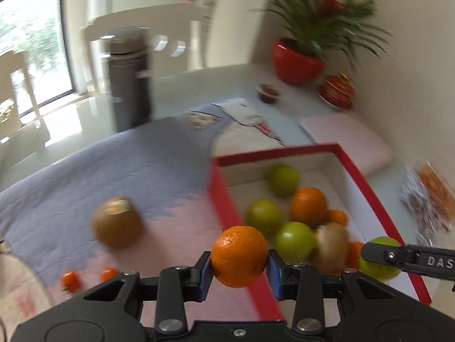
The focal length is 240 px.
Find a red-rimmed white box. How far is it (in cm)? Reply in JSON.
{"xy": [237, 178], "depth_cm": 33.9}
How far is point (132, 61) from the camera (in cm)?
27.7
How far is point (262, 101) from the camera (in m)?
0.531
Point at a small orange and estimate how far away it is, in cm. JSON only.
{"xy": [239, 254], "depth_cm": 11.9}
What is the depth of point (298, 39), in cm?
50.3
